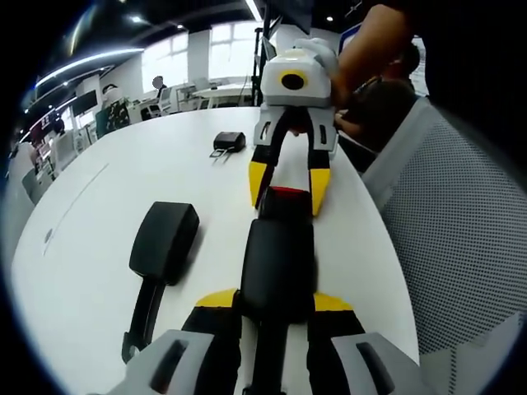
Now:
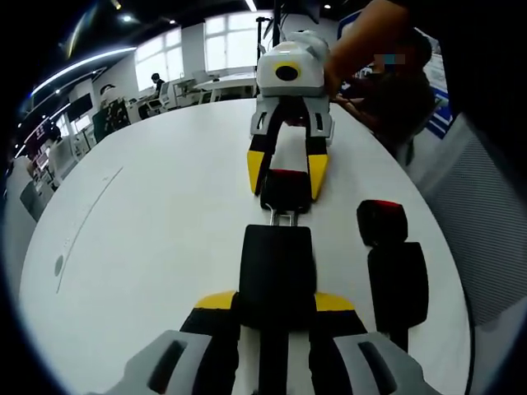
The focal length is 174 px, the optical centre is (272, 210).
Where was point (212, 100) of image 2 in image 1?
[210, 108]
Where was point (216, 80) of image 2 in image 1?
[214, 88]
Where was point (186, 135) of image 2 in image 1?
[162, 137]
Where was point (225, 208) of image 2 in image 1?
[161, 192]
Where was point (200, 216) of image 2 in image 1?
[144, 197]
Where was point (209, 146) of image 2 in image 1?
[174, 146]
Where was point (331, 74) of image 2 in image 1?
moved
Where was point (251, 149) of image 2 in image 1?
moved
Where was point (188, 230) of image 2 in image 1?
[133, 206]
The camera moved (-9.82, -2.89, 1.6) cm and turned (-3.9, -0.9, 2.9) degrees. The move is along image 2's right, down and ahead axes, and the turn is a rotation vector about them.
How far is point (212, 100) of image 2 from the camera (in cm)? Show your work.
Same point in image 1: (210, 108)
Lens distortion: too large to triangulate
Estimated depth ≈ 162.7 cm
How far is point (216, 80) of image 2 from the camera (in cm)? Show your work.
Same point in image 1: (214, 88)
Lens distortion: too large to triangulate
Estimated depth ≈ 147.8 cm
